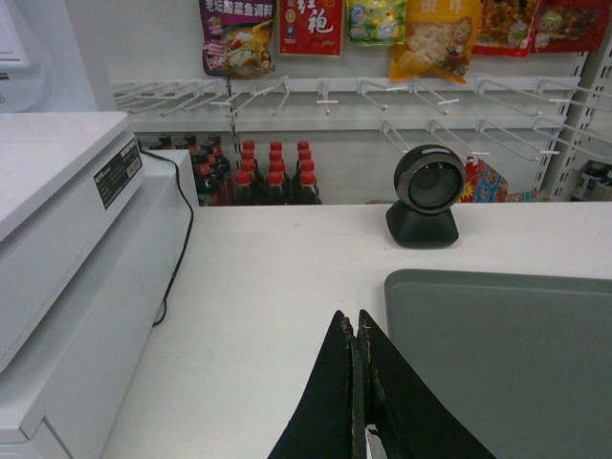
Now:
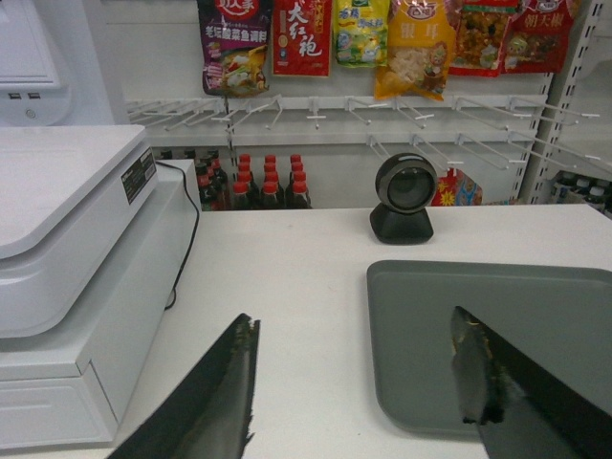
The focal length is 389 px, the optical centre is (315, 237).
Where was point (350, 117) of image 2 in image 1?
[363, 100]
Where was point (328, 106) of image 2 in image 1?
[339, 89]
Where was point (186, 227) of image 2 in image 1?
[179, 228]
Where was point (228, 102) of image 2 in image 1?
[230, 84]
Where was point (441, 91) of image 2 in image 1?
[463, 72]
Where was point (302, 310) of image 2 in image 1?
[310, 328]
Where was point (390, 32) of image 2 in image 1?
[409, 6]
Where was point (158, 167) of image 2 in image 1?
[145, 160]
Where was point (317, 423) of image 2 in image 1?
out of view
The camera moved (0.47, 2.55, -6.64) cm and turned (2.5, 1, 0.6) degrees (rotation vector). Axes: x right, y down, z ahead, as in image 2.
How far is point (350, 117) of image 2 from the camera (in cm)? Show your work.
In image 1: (363, 100)
Lens distortion: small
Without the rotation = (363, 100) rotated by (-2.5, -1, -0.6) degrees = (354, 119)
Shift in x = 354 - 350 = 4 px, too small to triangulate
Depth by eye ~ 106.1 cm
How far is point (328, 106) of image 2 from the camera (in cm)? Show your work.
In image 1: (339, 89)
Lens distortion: small
Without the rotation = (339, 89) rotated by (-2.5, -1, -0.6) degrees = (330, 108)
Shift in x = 330 - 328 = 2 px, too small to triangulate
Depth by eye ~ 103.3 cm
